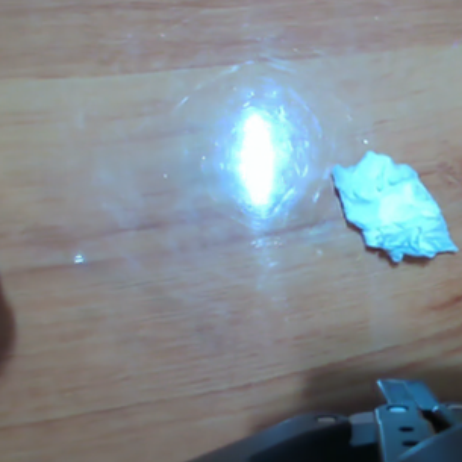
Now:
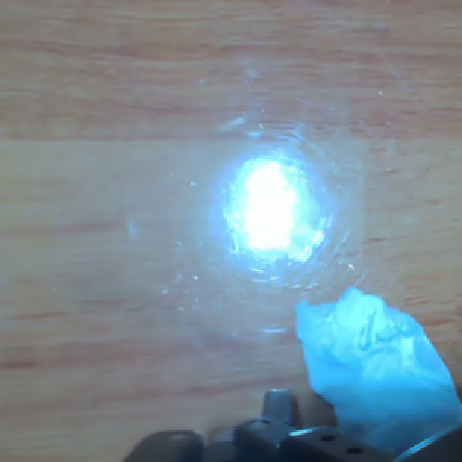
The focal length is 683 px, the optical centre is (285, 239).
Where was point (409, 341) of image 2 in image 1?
[409, 185]
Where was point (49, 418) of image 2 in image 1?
[173, 260]
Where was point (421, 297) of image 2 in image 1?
[415, 157]
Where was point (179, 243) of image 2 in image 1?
[247, 135]
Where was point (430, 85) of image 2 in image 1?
[411, 10]
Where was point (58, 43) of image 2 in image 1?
[147, 2]
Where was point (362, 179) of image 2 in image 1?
[369, 80]
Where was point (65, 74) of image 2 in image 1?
[155, 24]
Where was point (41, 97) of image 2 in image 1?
[140, 42]
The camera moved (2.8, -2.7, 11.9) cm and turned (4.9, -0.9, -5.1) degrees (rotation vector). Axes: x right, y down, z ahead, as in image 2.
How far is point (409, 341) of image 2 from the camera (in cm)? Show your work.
Match in image 1: (409, 185)
Lens distortion: small
Without the rotation = (409, 185) rotated by (-4.9, 0.9, 5.1) degrees = (422, 255)
Parallax in y = 255 - 341 = -86 px
Pixels from centre = 255 - 239 = 16 px
Depth = (focal length * move down - pixels from centre * move ahead) / parallax = (683 * (-2.7) - 16 * 11.9) / (-86) = (-1844.1 - 190.4) / (-86) = -2034.5 / (-86) = 23.7 cm
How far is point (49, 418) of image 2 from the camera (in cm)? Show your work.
Match in image 1: (173, 260)
Lens distortion: small
Without the rotation = (173, 260) rotated by (-4.9, 0.9, 5.1) degrees = (179, 309)
Parallax in x = 179 - 49 = 130 px
Pixels from centre = 179 - 285 = -106 px
Depth = (focal length * move right - pixels from centre * move ahead) / parallax = (683 * 2.8 - (-106) * 11.9) / 130 = (1912.4 - (-1261.4)) / 130 = 3173.8 / 130 = 24.4 cm
